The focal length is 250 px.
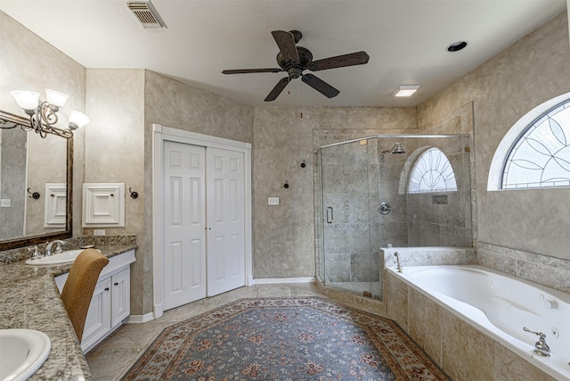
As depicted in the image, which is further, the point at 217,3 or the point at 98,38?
the point at 98,38

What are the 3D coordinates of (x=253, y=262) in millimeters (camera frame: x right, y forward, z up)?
(-471, 3699, -1076)

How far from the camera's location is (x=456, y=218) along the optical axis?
9.51 feet

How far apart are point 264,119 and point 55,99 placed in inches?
93.3

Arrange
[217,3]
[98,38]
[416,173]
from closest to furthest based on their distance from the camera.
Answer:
[217,3]
[98,38]
[416,173]

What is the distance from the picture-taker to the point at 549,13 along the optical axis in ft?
6.16

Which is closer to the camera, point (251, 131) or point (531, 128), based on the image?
point (531, 128)

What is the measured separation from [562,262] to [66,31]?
434 centimetres

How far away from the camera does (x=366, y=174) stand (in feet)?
10.8

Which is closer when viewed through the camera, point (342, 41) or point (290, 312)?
point (342, 41)

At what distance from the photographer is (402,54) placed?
8.07 ft

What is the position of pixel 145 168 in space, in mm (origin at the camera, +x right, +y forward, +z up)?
(-1486, 2645, 237)

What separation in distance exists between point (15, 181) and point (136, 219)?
0.95 m

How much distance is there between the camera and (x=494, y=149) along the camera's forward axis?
8.05ft

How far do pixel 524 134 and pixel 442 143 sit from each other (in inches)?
31.1

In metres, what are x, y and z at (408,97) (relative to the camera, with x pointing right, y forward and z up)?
(1.75, 3.53, 1.32)

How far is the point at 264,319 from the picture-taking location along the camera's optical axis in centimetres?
257

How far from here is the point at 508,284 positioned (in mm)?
2174

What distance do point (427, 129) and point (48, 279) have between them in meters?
4.33

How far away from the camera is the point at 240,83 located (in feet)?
9.86

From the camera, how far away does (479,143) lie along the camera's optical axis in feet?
8.69

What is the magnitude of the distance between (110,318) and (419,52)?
12.6ft

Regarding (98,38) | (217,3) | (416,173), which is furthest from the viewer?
(416,173)
